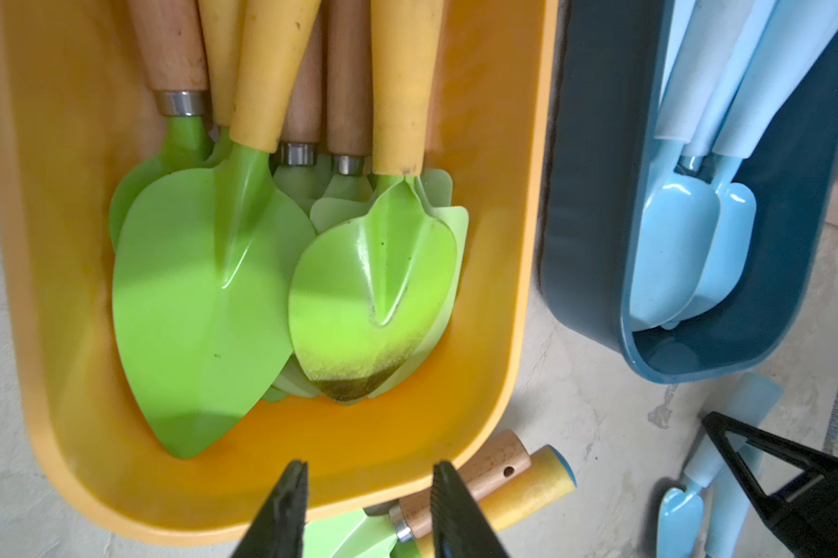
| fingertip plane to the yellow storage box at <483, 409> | 4.9 centimeters. |
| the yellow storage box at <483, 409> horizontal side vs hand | Right. |
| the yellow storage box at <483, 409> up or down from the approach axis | Down. |
